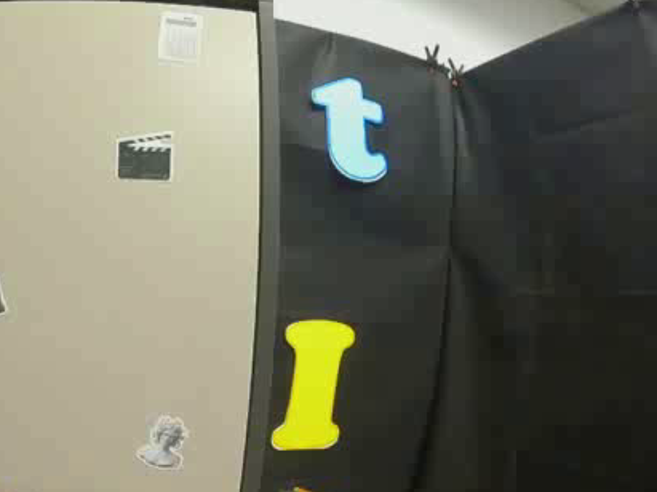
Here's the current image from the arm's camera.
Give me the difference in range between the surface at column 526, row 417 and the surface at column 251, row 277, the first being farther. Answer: Seen from the camera, the surface at column 526, row 417 lies further off than the surface at column 251, row 277 by about 0.476 metres.
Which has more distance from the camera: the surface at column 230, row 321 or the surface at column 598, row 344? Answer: Looking at the surface at column 598, row 344 and the surface at column 230, row 321, the one further back is the surface at column 598, row 344.
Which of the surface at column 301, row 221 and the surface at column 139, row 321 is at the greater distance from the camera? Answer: Between the surface at column 139, row 321 and the surface at column 301, row 221, the one that lies farther from the camera is the surface at column 301, row 221.
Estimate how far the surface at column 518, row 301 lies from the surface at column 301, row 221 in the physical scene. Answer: In the real scene, the surface at column 301, row 221 and the surface at column 518, row 301 are separated by 0.445 metres, point to point.
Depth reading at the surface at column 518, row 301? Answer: Judging by eye, the surface at column 518, row 301 is 0.946 metres from the camera.
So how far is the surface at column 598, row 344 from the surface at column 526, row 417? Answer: The Euclidean distance from the surface at column 598, row 344 to the surface at column 526, row 417 measures 0.205 metres.
